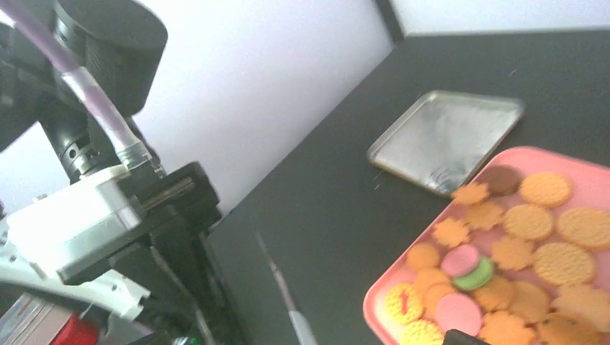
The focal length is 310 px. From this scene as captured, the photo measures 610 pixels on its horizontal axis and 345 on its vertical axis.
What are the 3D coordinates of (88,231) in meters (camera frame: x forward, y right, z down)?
(0.127, -0.088, 0.024)

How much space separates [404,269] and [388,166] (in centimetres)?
18.8

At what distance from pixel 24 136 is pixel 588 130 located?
0.866 m

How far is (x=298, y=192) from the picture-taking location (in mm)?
629

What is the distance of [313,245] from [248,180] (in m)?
0.339

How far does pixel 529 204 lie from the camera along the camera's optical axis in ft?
1.163

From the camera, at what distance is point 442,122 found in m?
0.530

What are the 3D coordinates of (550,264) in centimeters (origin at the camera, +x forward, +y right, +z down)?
(30.6, 24.8, 9.1)

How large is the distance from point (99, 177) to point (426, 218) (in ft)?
1.317

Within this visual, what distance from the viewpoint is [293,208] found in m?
0.607

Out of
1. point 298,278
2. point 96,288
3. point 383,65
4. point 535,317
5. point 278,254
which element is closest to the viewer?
point 535,317

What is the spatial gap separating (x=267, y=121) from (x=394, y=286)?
20.03 inches

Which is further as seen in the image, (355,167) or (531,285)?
(355,167)

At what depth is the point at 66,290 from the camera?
378mm

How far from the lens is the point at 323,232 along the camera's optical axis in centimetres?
52.2

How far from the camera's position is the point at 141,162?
0.472 ft

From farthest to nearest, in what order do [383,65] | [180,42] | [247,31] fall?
[383,65], [247,31], [180,42]

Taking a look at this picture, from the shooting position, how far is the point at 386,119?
2.056 feet

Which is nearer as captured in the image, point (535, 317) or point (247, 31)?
point (535, 317)

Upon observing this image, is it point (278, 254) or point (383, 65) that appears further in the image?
point (383, 65)

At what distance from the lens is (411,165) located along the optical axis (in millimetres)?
504

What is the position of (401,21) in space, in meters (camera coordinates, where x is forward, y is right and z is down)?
(0.814, 0.264, -0.399)

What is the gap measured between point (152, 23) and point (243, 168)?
1.955 feet
